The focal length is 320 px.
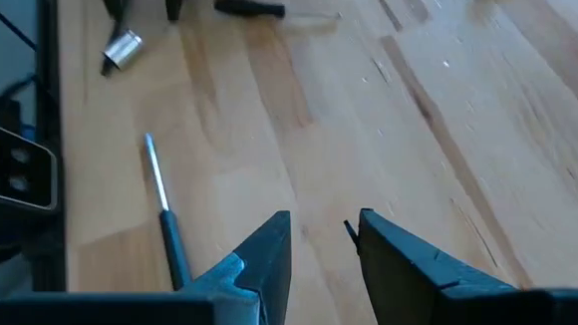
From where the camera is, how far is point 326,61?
22.4 centimetres

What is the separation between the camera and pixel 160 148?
214 mm

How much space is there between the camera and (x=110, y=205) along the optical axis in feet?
0.661

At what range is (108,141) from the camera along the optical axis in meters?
0.222

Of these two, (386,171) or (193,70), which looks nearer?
(386,171)

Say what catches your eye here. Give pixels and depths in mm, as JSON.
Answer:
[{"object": "blue-handled screwdriver", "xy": [165, 212], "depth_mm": 187}]

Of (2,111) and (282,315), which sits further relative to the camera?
(2,111)

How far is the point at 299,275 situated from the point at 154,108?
0.151 m

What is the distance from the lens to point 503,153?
0.180m

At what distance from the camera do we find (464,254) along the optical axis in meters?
0.162

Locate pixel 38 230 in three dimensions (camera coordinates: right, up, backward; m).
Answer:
(-0.152, -0.041, -0.196)

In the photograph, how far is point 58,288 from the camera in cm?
18.5

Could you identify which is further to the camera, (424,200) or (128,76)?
(128,76)

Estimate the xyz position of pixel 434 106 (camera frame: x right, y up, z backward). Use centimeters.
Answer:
(9.1, 3.5, -19.8)

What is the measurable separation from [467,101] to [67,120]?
0.273 metres

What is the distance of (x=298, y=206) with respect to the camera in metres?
0.185

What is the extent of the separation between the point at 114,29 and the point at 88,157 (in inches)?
4.47

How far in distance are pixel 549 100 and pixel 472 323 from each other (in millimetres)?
202
